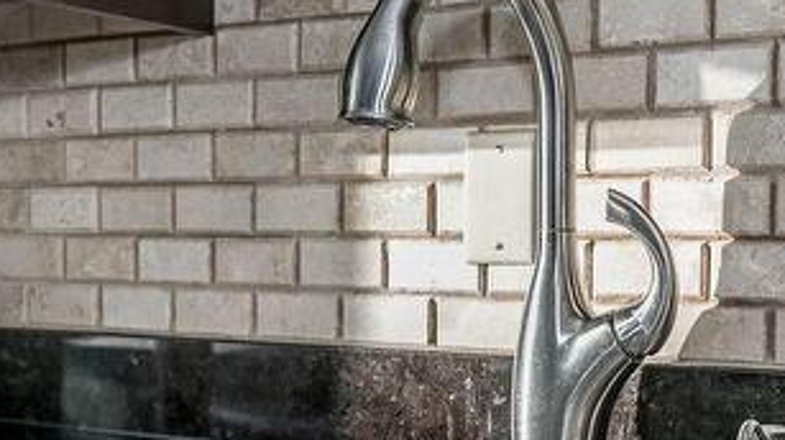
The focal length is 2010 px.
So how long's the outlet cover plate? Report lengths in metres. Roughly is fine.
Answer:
0.1
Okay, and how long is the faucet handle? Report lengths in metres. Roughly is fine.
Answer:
0.1
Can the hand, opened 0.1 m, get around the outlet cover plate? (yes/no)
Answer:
yes
